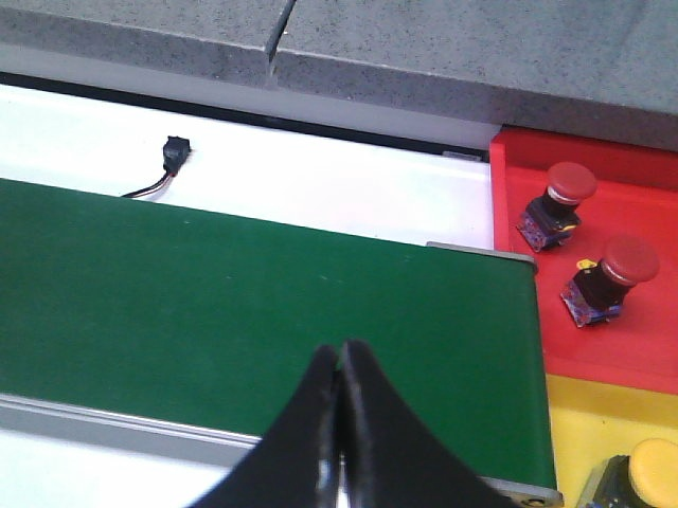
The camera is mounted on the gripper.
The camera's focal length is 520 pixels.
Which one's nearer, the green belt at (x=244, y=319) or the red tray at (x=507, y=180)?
The nearer one is the green belt.
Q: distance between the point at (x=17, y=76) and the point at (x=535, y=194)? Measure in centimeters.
Approximately 54 cm.
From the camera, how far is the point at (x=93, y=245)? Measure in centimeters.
Its depth is about 35 cm.
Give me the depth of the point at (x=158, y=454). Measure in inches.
13 in or so.
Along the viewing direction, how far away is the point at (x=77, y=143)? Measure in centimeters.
That's 50 cm.
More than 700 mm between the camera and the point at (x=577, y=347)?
no
